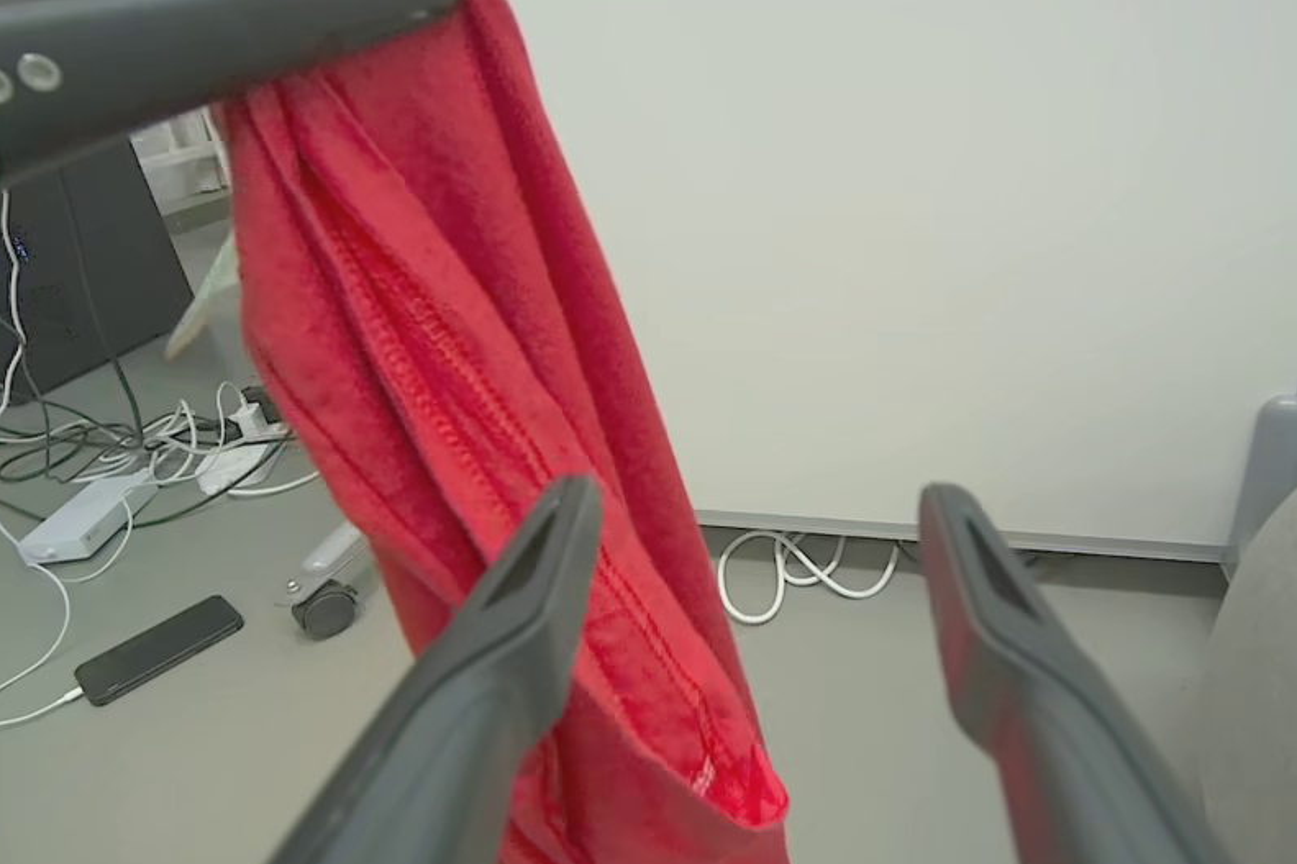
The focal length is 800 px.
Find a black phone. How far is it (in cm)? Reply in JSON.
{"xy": [200, 627], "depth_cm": 87.6}
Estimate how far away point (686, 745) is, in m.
0.175
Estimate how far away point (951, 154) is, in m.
0.627
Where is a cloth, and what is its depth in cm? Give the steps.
Location: (433, 318)
Edges: (337, 501), (655, 408)
Apparent span = √((655 − 337)² + (501 − 408)²) = 331 px
Physical span ≈ 6.3 cm
Distance from the camera = focal length × physical span / apparent span = 800 × 6.3 / 331 = 15.2 cm
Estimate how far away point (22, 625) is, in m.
0.916
